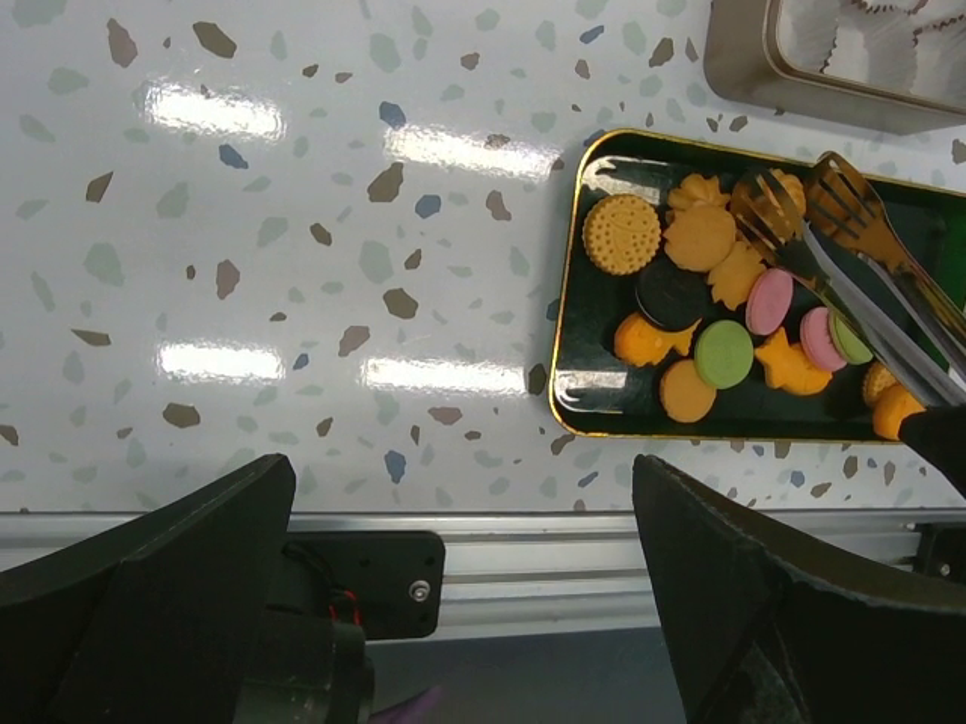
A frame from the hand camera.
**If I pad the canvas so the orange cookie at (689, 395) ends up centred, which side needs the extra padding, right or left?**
right

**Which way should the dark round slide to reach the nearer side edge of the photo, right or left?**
right

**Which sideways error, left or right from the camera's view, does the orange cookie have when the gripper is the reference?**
right

